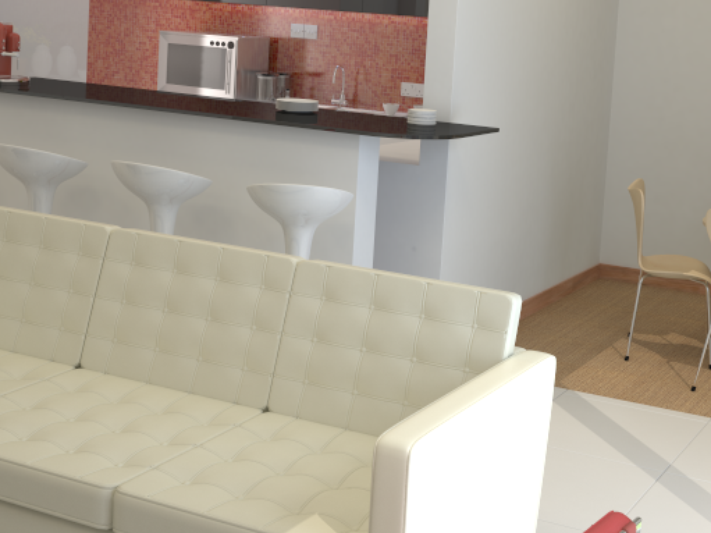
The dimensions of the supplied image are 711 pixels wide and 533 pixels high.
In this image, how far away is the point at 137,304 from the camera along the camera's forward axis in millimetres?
4419

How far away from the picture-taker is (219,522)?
3338mm

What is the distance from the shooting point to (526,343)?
22.0 ft

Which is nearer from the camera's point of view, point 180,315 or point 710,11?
point 180,315

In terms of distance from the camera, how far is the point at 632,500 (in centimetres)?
466

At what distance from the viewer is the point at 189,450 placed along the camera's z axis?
3.79 metres

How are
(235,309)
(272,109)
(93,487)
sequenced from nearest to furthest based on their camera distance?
(93,487) → (235,309) → (272,109)

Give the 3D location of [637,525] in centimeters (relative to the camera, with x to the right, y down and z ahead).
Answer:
(56, 51, 248)

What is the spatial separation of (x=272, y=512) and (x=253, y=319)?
3.09ft

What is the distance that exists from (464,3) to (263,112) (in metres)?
1.12

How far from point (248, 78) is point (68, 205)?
2988 millimetres

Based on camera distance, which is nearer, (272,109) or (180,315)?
(180,315)

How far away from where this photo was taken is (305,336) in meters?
4.09

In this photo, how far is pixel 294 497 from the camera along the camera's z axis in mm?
3483

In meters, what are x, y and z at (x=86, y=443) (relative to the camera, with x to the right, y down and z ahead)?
(-0.78, 0.51, 3.84)

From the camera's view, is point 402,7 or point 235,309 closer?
point 235,309

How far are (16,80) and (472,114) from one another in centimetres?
244

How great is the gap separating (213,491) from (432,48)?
310 cm

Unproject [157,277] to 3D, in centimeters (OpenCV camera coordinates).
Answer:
(-68, 3, 439)

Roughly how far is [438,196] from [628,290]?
2428mm

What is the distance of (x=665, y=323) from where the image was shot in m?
7.24

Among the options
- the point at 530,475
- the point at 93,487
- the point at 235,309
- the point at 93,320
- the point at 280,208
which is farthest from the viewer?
the point at 280,208

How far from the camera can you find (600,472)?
16.1 ft
